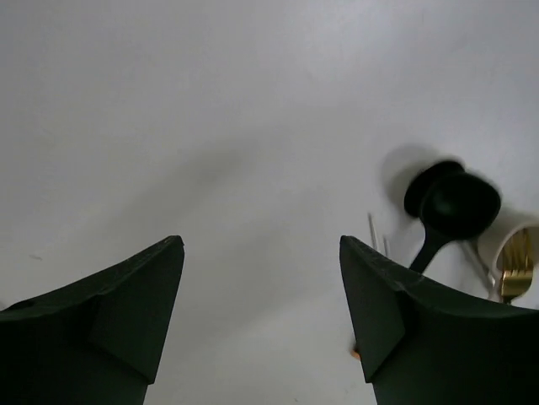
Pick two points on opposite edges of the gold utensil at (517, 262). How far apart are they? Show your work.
True span ~ 4.8 cm
Edge pixels: (516, 297), (519, 231)
Apparent span = sqrt((519 - 516)**2 + (297 - 231)**2) = 66 px
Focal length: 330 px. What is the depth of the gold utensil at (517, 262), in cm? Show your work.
Distance = focal length * true span / apparent span = 330 * 4.8 / 66 = 24.0 cm
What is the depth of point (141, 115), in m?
0.22
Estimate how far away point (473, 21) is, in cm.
20.5
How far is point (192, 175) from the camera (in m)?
0.24
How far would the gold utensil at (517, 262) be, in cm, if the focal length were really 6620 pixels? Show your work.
Distance = focal length * true span / apparent span = 6620 * 4.8 / 66 = 481.5 cm
